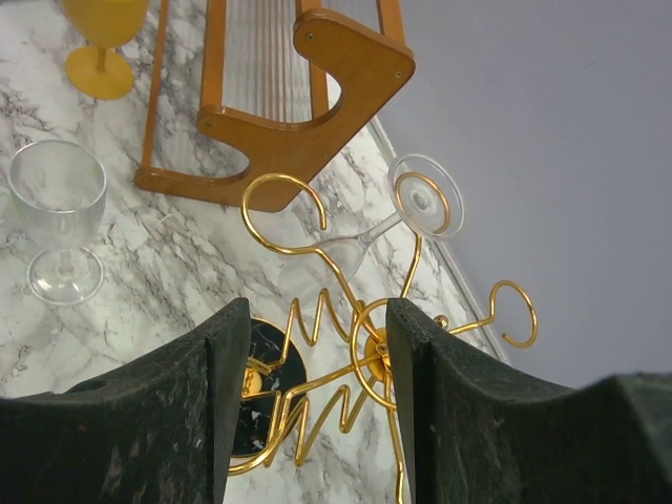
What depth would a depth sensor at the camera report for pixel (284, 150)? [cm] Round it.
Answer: Approx. 44 centimetres
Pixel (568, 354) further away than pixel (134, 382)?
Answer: Yes
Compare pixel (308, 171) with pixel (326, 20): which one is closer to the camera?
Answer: Pixel (326, 20)
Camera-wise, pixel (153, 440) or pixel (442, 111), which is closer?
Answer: Pixel (153, 440)
